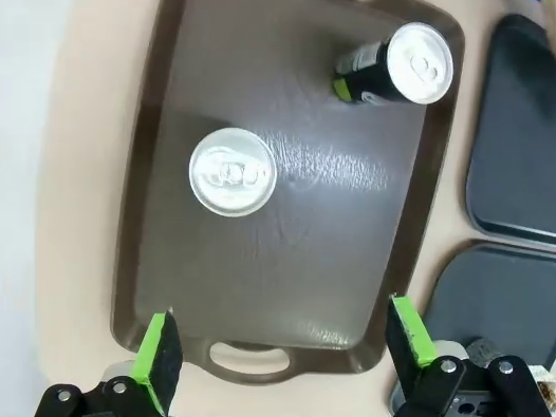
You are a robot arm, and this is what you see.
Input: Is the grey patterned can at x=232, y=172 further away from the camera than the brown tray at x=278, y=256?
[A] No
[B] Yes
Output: A
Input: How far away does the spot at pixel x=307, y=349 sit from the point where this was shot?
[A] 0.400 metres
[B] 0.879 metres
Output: A
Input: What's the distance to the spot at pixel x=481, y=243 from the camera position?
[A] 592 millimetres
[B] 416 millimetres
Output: B
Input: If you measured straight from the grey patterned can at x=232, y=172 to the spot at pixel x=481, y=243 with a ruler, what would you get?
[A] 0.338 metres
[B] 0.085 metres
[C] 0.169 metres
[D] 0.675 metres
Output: A
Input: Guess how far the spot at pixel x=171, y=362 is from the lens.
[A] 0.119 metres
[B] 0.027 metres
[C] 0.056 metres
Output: A
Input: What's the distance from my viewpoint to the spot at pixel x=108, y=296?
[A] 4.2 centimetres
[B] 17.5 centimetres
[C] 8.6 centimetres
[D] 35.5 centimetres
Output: D
